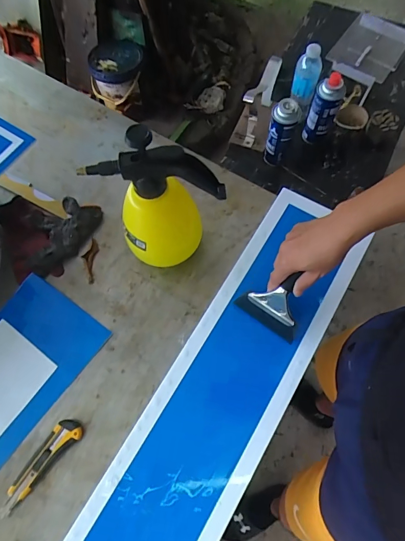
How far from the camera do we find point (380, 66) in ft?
3.23

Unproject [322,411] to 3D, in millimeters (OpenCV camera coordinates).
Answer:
(382, 449, 1170)

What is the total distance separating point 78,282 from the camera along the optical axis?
703mm

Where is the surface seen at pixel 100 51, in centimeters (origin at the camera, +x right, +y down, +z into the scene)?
(-38.8, -83.4, 140.3)

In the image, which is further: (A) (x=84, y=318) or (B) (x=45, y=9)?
(B) (x=45, y=9)

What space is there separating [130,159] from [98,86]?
1146 millimetres

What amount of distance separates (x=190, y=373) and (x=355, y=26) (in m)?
1.01

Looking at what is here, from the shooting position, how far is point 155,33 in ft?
4.79

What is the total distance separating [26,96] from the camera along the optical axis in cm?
86.5

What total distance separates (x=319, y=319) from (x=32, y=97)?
0.81m

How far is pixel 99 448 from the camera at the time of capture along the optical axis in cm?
60.2

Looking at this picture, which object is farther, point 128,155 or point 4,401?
point 4,401

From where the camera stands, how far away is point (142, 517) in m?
0.57

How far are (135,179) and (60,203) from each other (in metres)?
0.31

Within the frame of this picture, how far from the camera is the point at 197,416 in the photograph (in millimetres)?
652

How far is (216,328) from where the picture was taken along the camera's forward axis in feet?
2.21

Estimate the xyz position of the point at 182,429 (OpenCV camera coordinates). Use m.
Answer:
(-0.034, 0.275, 0.636)

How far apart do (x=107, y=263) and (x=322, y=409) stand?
860mm

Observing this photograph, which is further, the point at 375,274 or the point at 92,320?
the point at 375,274

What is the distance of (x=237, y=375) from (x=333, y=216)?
1.122 feet

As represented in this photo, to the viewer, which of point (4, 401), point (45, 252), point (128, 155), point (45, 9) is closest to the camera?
point (128, 155)

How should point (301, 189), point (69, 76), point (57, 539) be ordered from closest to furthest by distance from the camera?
point (57, 539)
point (301, 189)
point (69, 76)

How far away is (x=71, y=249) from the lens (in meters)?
0.71
